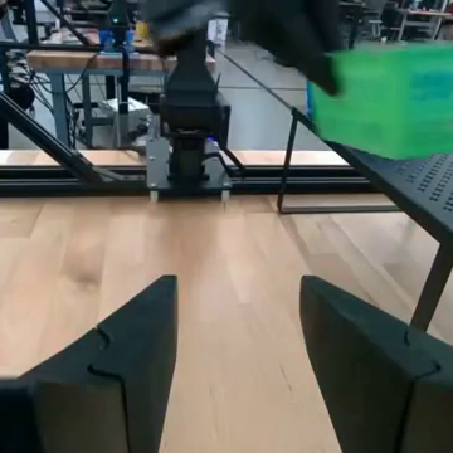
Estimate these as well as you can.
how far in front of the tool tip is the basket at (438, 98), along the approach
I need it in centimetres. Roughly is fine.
11 cm.
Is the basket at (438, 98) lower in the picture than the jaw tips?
No.
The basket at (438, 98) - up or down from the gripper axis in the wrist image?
Up.
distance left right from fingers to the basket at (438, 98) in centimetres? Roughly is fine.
Right 10 cm.
